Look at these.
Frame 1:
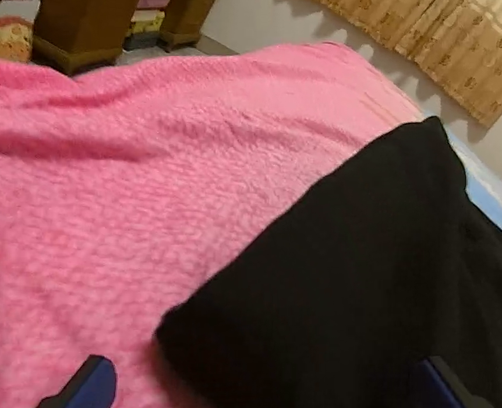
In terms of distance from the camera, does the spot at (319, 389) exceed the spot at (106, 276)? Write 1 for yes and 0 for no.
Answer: 0
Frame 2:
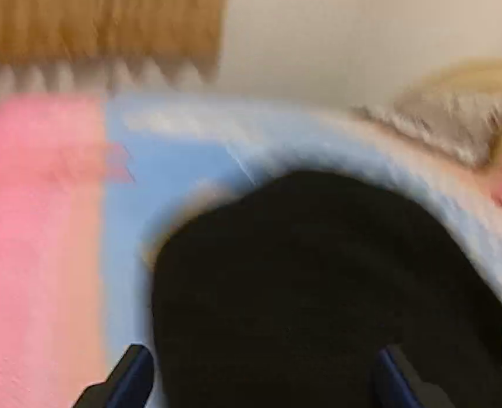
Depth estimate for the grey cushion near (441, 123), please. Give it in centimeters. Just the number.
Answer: 131.1
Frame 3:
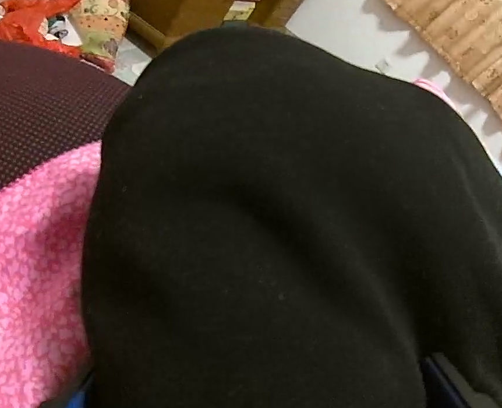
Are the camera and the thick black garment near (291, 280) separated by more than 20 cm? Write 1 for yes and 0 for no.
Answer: 0
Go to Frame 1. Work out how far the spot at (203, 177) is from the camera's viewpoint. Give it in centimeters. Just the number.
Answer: 17.8
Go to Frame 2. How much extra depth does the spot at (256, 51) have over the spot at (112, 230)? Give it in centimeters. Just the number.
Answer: 148.7
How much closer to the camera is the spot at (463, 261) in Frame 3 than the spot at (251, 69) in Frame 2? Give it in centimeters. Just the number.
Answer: 185.8
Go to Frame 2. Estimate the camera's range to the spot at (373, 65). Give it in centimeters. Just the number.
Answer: 190.6
